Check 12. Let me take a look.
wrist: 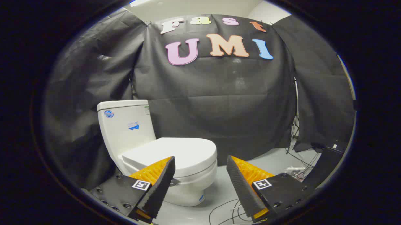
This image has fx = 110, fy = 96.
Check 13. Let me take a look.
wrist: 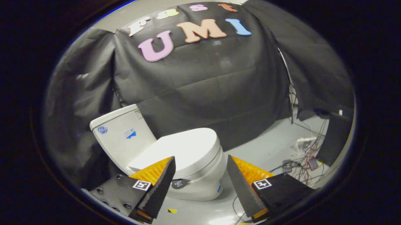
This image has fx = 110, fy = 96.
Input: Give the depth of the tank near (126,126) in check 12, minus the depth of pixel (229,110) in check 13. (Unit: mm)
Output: -332 millimeters
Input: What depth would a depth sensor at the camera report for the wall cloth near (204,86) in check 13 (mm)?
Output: 766 millimeters
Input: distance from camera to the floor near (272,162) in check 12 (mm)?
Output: 765 millimeters
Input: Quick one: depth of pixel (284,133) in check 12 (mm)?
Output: 859 millimeters
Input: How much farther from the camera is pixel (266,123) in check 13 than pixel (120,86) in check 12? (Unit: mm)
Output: 216 millimeters
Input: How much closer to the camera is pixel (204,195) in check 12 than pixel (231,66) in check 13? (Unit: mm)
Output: 273 millimeters
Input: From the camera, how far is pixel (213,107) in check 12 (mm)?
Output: 828 millimeters
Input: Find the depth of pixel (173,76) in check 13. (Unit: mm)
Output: 741 millimeters
